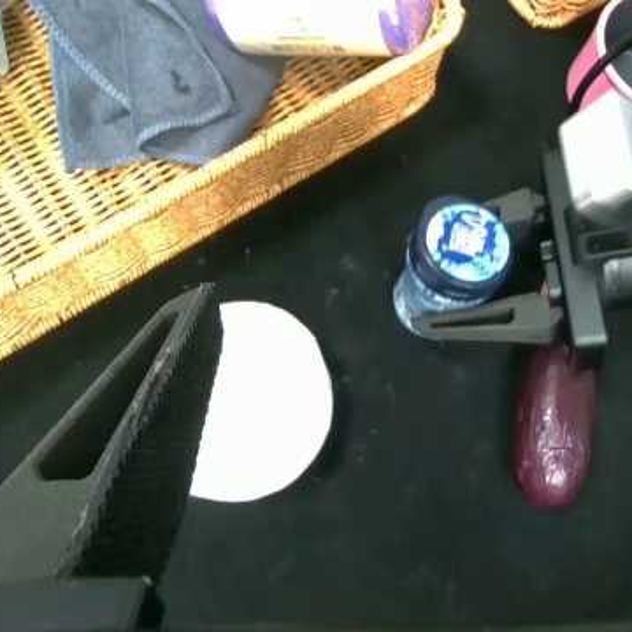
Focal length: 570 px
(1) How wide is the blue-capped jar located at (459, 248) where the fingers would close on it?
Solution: About 1.8in across.
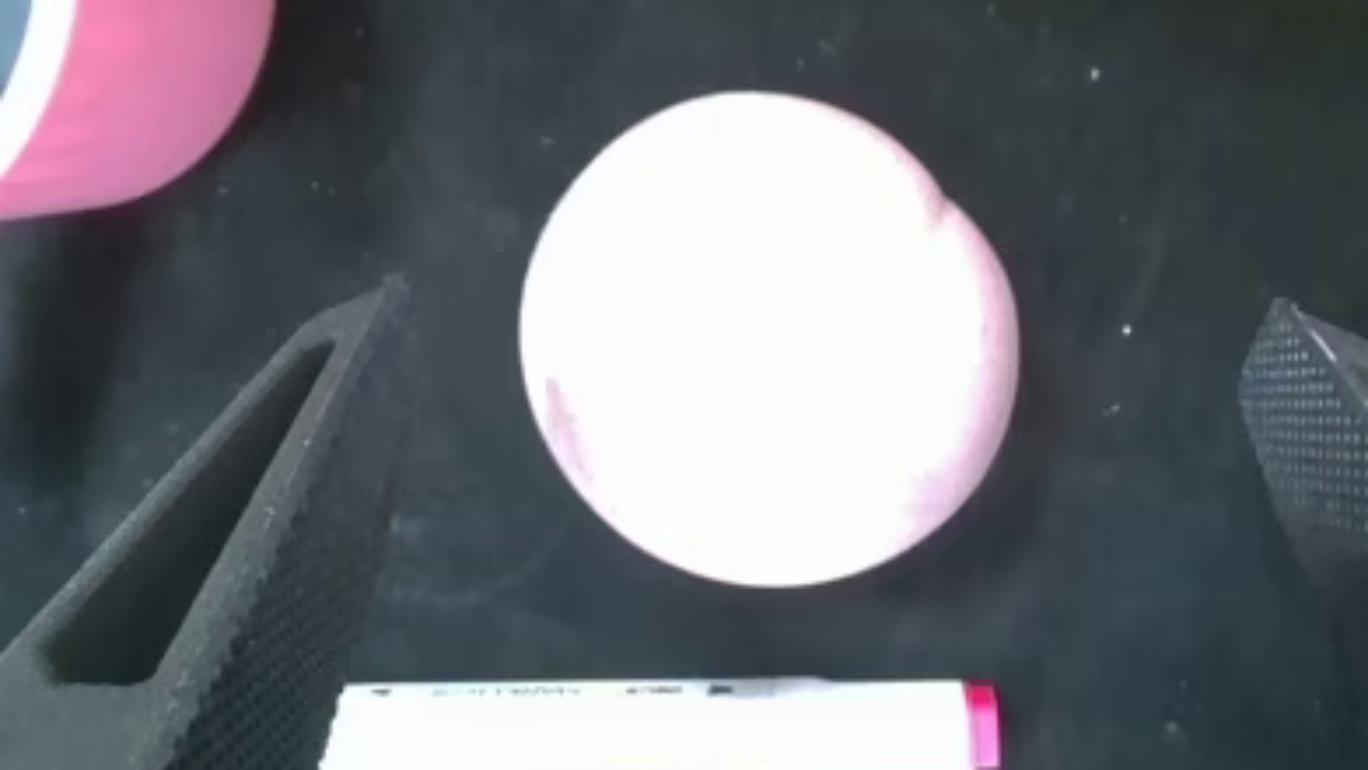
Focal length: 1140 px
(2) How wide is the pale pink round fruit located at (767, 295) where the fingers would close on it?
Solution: About 2.3in across.
